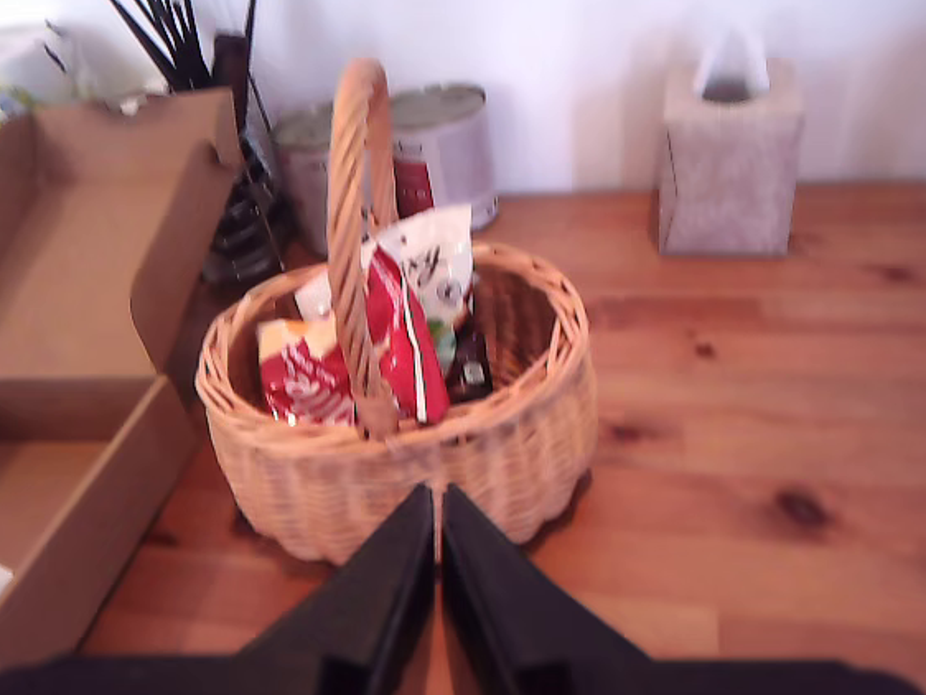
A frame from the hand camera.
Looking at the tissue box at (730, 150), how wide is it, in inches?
roughly 3.8 in
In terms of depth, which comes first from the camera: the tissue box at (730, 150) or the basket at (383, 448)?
The basket is closest.
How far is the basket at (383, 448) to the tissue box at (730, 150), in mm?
About 380 mm, straight-line.
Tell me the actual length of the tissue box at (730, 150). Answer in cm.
Estimated 17.6 cm.
